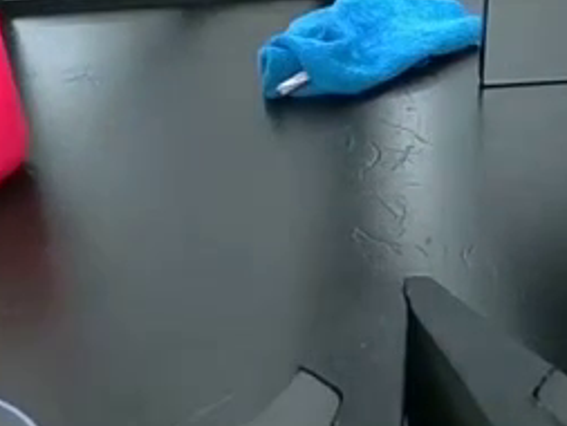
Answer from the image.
point-to-point distance the surface at 299,411–the blue cloth @ 370,41: 46cm.
line length the surface at 552,420 to the surface at 28,391: 27cm.
true distance the surface at 478,375 to the surface at 319,216: 30cm.
depth at the blue cloth @ 370,41: 50cm.
the surface at 115,151 to the surface at 413,326 straight line: 39cm.
deeper of the surface at 319,216 and the surface at 28,391: The surface at 319,216.
